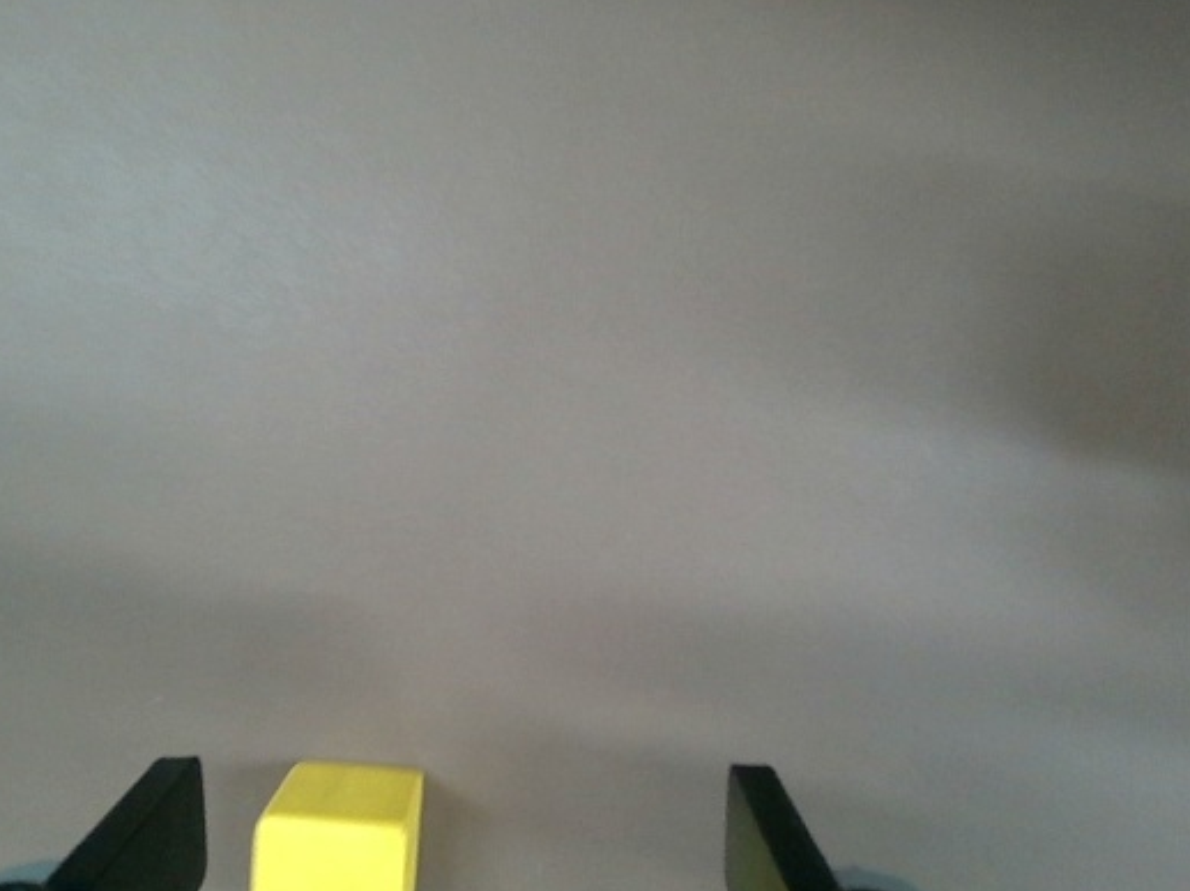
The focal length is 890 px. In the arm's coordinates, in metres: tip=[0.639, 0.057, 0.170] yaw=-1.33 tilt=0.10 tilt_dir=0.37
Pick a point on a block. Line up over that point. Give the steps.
Block: at (334, 848)
Going straight down, the gripper lands at: (506, 612)
Gap right in the picture ≈ -0.056 m
Gap up in the picture ≈ -0.070 m
Picture right, in the arm's axes = (cos(yaw), sin(yaw)) = (cos(-1.33), sin(-1.33)) = (0.238, -0.971)
Picture up, in the arm's axes = (-sin(yaw), cos(yaw)) = (0.971, 0.238)
Move = gap right · picture right + gap up · picture up = -0.056 · (0.238, -0.971) + (-0.070) · (0.971, 0.238) = (-0.081, 0.038) m
New position = tip + move = (0.639, 0.057) + (-0.081, 0.038) = (0.558, 0.095) m
Length of the move = √((-0.081)² + 0.038²) = 0.089 m
Lined up to begin with (within 0.02 m)? 0.089 ≥ 0.02, so no
